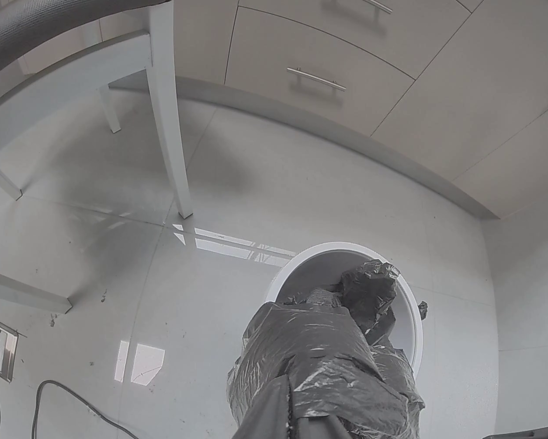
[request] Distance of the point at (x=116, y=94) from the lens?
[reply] 66.1 cm.
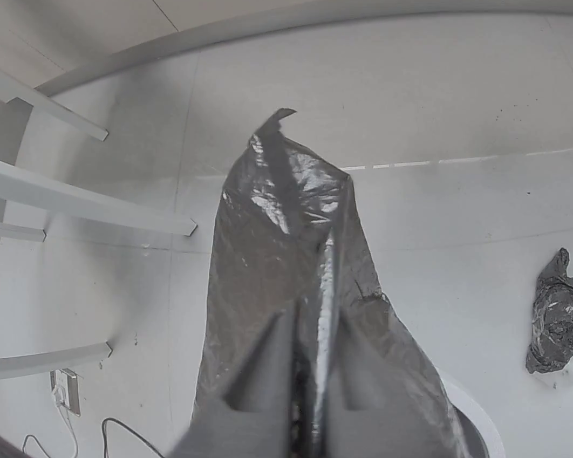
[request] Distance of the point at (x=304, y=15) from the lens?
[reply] 44.6 cm.
